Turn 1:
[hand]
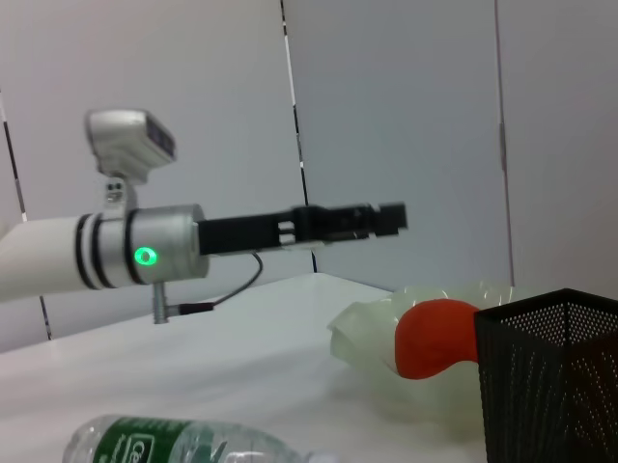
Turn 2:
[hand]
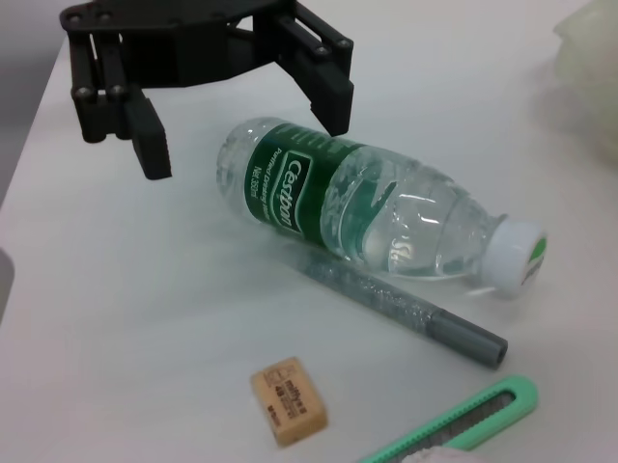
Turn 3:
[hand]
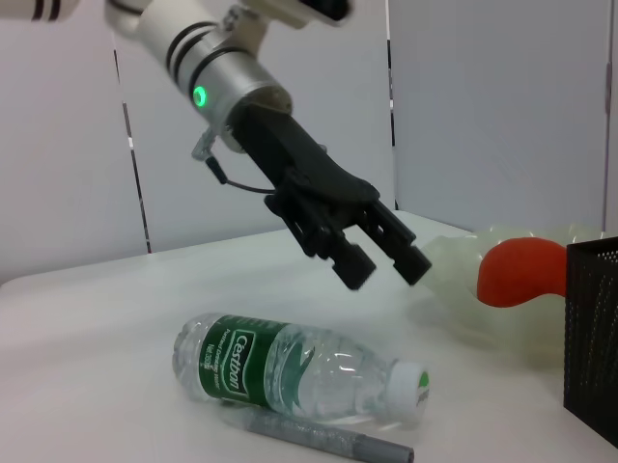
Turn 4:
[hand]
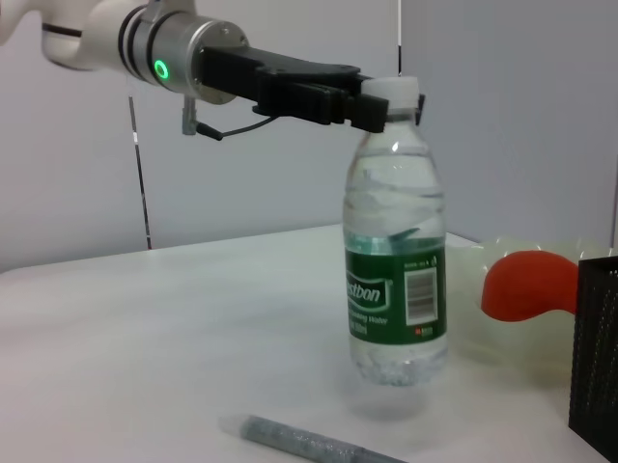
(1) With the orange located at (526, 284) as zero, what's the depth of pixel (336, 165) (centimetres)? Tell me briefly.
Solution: Pixel (336, 165) is farther by 44.5 centimetres.
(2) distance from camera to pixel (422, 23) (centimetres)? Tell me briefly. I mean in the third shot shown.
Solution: I'd say 82.1 centimetres.
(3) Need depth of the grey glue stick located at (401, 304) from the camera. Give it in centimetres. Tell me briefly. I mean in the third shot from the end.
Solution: Around 27.2 centimetres.
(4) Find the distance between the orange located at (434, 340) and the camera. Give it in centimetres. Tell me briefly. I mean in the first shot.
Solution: That's 47.0 centimetres.
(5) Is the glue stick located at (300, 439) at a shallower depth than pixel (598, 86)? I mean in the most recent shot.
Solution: Yes
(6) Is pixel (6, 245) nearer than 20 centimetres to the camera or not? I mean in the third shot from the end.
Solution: No
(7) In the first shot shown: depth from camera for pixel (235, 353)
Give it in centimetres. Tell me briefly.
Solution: I'd estimate 64.1 centimetres.
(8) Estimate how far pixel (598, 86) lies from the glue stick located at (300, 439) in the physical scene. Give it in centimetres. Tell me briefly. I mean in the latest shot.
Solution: ~45.8 centimetres
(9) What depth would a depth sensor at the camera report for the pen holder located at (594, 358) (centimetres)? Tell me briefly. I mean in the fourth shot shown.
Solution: I'd say 33.6 centimetres.
